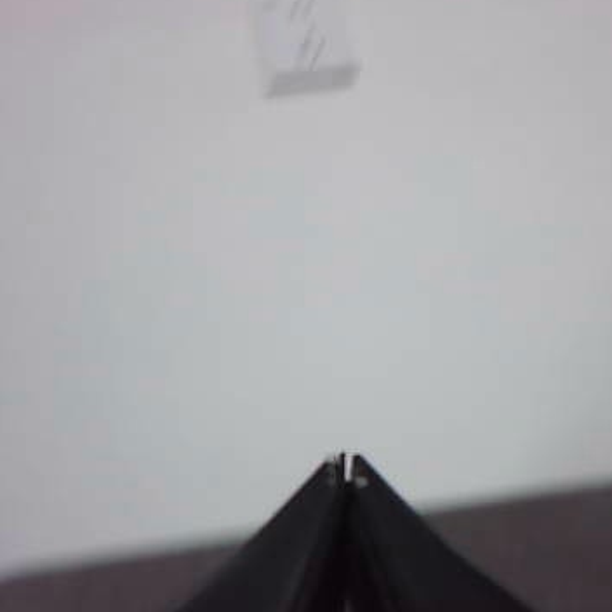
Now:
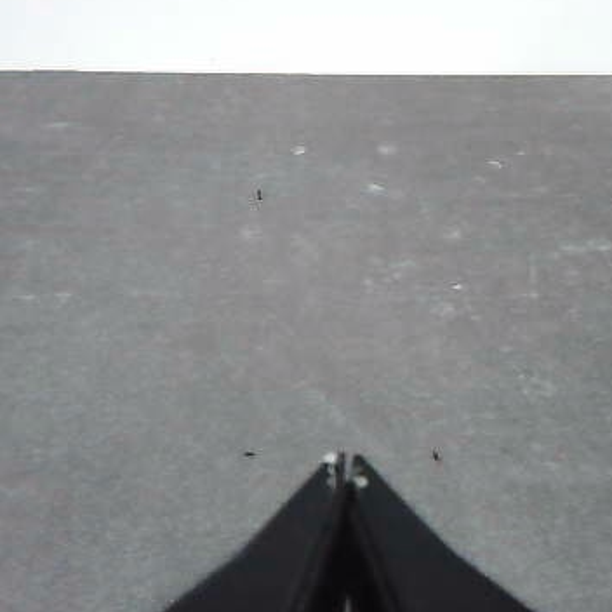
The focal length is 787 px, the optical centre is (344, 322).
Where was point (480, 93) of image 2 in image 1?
[492, 529]
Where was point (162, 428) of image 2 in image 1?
out of view
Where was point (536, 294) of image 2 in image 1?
out of view
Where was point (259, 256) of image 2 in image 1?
out of view
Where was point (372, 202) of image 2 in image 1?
out of view
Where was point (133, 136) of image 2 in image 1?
out of view
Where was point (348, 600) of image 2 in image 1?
on the gripper
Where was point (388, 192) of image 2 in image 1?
out of view
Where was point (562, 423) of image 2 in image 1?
out of view
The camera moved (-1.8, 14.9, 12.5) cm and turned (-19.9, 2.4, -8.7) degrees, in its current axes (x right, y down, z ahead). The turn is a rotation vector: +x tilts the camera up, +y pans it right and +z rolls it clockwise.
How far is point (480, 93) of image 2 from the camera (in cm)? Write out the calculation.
Same point in image 1: (492, 529)
Lens distortion: small
Without the rotation = (492, 529) rotated by (19.9, -2.4, 8.7) degrees = (442, 268)
Shift in y = 268 - 93 = 175 px
Pixels from centre = 268 - 322 = -54 px
Depth = (focal length * move down - pixels from centre * move ahead) / shift = (787 * 14.9 - (-54) * 12.5) / 175 = (11726.3 - (-675)) / 175 = 12401.3 / 175 = 70.9 cm
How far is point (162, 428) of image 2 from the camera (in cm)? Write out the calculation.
Same point in image 1: out of view, so can't triangulate
Estimated depth ~ 32.0 cm
